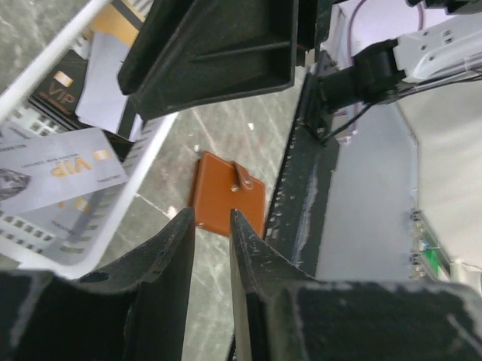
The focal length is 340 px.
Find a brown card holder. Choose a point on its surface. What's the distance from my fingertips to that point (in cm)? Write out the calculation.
Where the fingertips would meet: pixel (212, 216), depth ≈ 14.9 cm
Brown card holder: pixel (227, 189), depth ≈ 37.4 cm
Forward = object depth - fingertip depth = 37.4 - 14.9 = 22.5 cm
Right of the fingertips ≈ 0.8 cm
Down from the fingertips ≈ -0.3 cm
Straight-line distance = √(forward² + right² + down²) = √(22.5² + 0.8² + (-0.3)²) = 22.5 cm
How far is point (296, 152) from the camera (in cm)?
51.0
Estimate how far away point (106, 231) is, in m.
0.239
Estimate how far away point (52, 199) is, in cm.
22.8
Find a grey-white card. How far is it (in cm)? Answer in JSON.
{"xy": [46, 170], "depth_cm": 23.6}
